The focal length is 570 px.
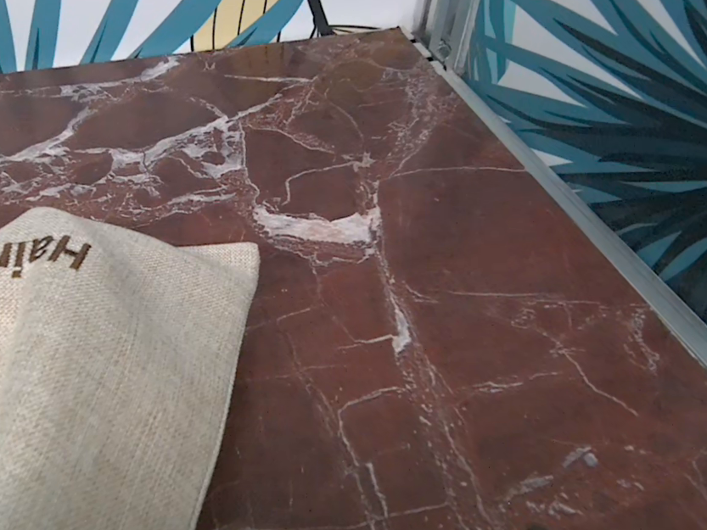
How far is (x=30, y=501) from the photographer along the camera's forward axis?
0.111 metres

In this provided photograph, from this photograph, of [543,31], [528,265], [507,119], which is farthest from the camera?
[507,119]

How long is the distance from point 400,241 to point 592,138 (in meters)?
0.175

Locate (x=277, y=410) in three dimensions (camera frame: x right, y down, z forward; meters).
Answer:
(-0.031, 0.052, 0.224)

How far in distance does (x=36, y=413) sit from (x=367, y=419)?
134 millimetres

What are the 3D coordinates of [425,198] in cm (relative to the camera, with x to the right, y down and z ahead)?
(3.5, -3.4, 32.2)

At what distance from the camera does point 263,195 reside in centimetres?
30.7

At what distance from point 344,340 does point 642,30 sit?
24.2 cm

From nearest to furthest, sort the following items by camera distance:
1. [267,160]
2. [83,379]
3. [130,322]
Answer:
[83,379], [130,322], [267,160]

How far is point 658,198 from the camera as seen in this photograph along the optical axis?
36.9 centimetres

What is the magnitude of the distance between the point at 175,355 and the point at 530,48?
14.16 inches

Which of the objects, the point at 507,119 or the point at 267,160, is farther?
the point at 507,119

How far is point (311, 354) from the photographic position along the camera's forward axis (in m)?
0.244

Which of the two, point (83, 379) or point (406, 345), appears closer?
point (83, 379)

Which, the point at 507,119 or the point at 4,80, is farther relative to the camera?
the point at 507,119

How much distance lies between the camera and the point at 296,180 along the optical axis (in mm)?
319

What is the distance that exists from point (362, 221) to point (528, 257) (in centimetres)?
7.9

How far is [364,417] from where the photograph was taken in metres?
0.229

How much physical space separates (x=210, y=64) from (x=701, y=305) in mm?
324

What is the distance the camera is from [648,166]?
0.370 m

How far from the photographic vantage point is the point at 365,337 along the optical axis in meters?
0.255

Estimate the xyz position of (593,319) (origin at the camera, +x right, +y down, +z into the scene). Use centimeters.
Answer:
(9.9, 2.1, 28.1)

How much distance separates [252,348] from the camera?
241mm
